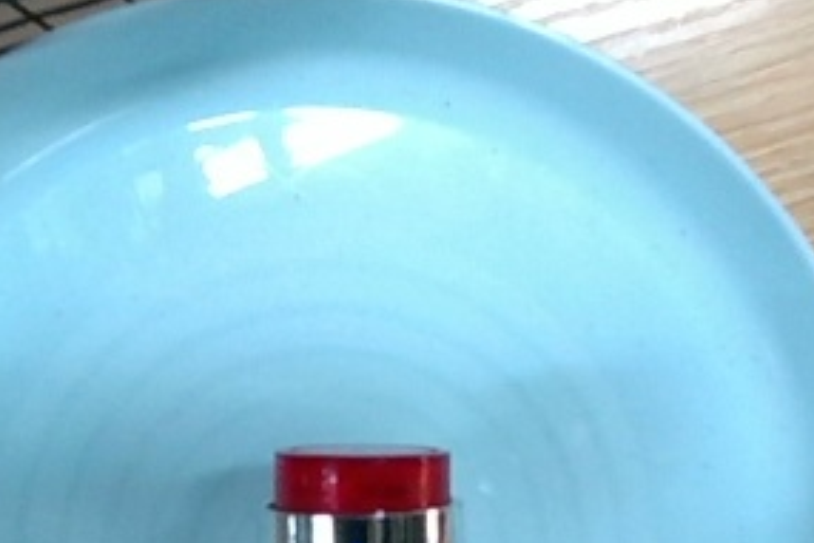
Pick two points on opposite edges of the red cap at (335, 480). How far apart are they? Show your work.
Actual span ≈ 2.3 cm
Opposite edges: (274, 480), (448, 480)
Apparent span = 448 − 274 = 174 px
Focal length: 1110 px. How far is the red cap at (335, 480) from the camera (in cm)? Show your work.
Depth = focal length × actual span ÷ apparent span = 1110 × 2.3 ÷ 174 = 14.7 cm
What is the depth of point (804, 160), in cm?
18.9
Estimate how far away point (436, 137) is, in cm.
17.6
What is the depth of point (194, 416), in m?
0.180
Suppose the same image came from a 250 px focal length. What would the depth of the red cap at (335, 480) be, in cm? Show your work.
Depth = focal length × actual span ÷ apparent span = 250 × 2.3 ÷ 174 = 3.3 cm
